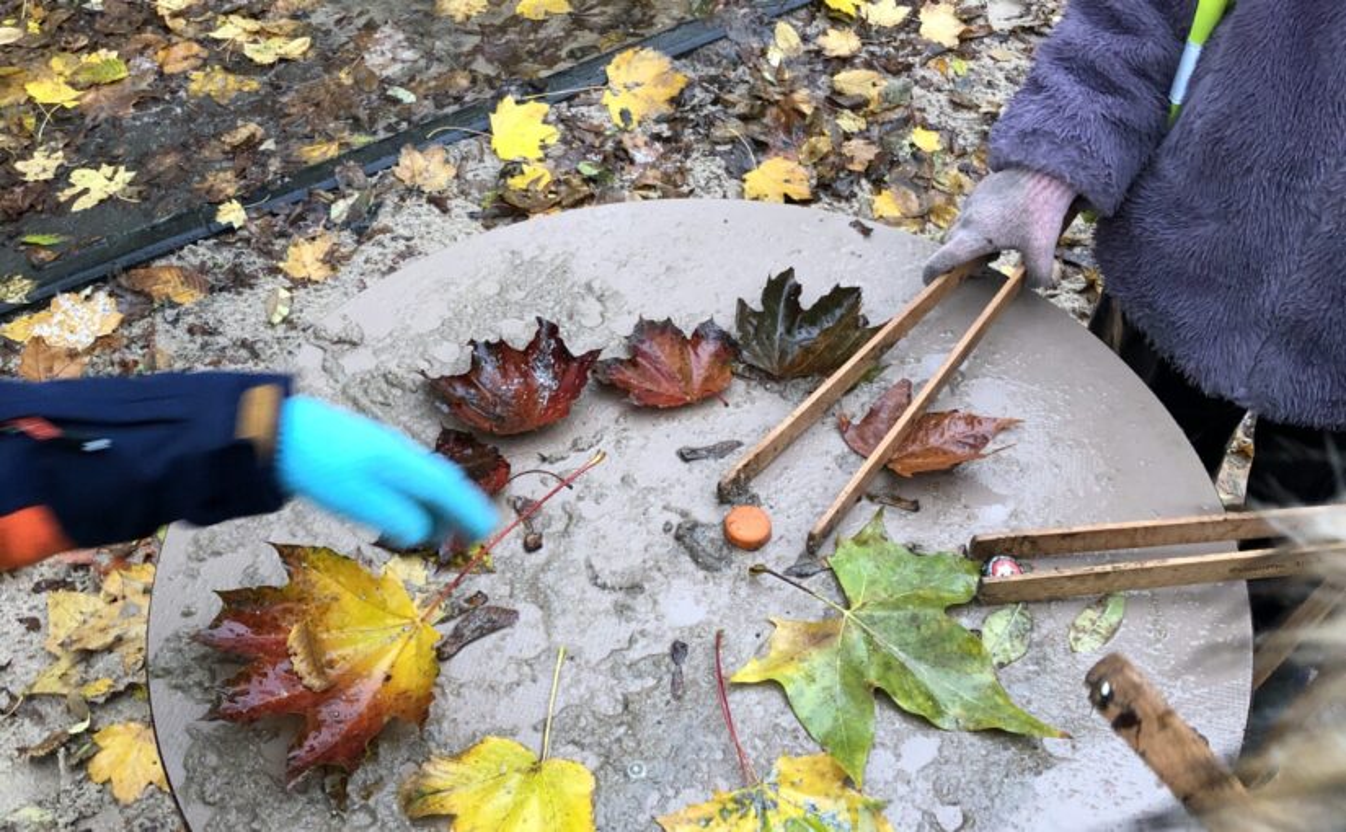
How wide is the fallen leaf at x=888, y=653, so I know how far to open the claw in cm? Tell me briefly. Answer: About 15.2 cm across.
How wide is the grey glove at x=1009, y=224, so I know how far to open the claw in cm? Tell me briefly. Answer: Close to 8.1 cm.
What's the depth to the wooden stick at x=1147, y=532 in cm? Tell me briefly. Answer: Close to 84.9 cm.
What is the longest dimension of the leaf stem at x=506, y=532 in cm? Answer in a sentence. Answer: That's around 14.4 cm.
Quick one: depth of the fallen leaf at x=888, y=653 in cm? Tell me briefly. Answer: Depth: 81.9 cm.
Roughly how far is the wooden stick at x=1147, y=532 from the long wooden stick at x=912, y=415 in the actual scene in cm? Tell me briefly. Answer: About 15.5 cm.
